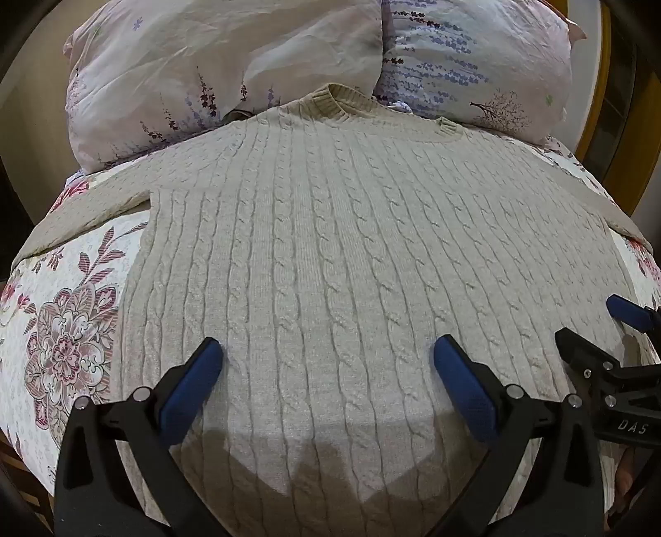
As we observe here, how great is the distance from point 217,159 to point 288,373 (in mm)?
220

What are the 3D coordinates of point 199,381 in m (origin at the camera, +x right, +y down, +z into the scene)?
(-0.050, 0.042, 0.082)

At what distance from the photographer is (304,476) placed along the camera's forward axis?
0.243 ft

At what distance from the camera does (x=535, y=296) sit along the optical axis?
0.123 metres

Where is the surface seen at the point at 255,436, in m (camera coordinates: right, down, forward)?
(-0.029, 0.066, 0.083)

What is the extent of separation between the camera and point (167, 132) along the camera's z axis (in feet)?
0.995

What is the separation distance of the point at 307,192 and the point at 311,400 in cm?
14.0

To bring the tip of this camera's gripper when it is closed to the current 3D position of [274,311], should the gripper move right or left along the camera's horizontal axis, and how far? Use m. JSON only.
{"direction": "left", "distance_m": 0.026}

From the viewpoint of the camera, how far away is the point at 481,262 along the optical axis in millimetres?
139

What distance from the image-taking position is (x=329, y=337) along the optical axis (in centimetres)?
11.0

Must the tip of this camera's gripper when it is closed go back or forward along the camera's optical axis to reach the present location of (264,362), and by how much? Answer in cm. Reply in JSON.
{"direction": "back", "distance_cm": 2.8}

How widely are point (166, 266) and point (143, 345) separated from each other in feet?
0.167

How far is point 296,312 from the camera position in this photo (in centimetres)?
11.8

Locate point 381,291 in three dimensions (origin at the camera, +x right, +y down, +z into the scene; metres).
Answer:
(0.026, 0.010, 0.125)

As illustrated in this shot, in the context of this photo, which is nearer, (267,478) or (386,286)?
(267,478)

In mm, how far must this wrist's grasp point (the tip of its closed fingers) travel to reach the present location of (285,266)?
44

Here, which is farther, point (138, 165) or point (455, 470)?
point (138, 165)

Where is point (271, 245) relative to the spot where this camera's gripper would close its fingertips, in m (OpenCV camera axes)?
(-0.033, -0.050, 0.013)

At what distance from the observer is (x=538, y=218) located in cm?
17.7

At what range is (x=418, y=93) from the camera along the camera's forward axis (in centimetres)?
30.7

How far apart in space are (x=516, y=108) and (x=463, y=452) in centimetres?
49.9

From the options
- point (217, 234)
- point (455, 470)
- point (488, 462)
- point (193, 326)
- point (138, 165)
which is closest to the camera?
point (488, 462)

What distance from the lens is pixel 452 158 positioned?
0.237m

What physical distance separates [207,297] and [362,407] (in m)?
0.092

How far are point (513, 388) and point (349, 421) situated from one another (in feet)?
0.207

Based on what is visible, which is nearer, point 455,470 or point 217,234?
point 455,470

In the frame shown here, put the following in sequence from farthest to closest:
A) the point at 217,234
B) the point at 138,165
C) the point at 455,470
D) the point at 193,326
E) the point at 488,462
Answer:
the point at 138,165, the point at 217,234, the point at 193,326, the point at 455,470, the point at 488,462
